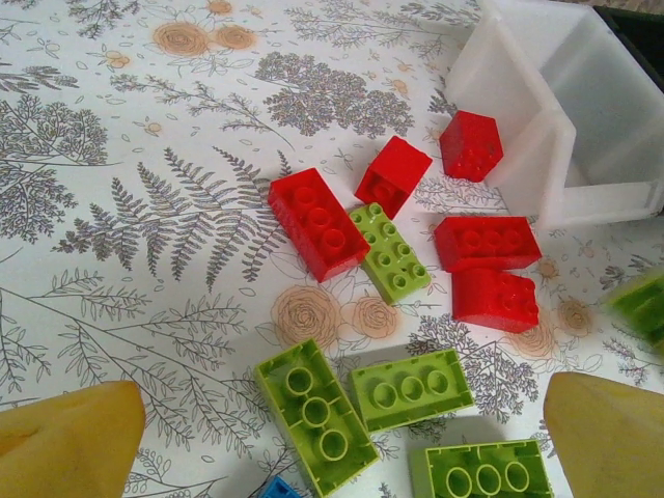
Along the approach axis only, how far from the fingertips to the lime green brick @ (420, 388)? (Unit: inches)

Still 3.6 inches.

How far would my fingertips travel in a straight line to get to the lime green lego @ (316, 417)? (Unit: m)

0.106 meters in a straight line.

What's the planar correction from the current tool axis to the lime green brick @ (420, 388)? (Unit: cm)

The gripper should go 4.3 centimeters right and 8.8 centimeters down.

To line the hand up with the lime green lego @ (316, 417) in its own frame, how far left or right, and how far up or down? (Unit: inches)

To line the gripper up with the lime green lego @ (316, 417) in its own frame, it should move 0.4 inches left and 3.2 inches down.

